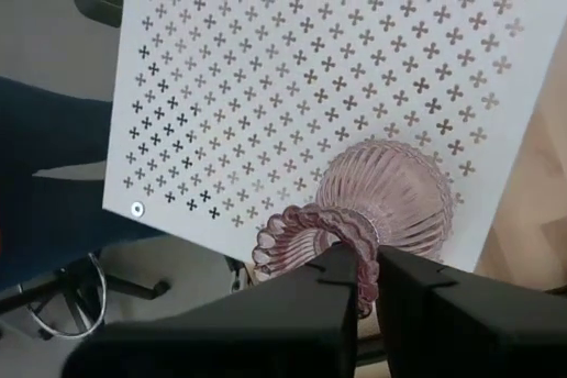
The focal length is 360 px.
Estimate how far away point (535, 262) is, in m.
0.304
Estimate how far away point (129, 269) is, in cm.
156.3
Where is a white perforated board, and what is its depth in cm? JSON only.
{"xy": [263, 81], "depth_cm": 19.0}
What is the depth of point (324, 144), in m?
0.185
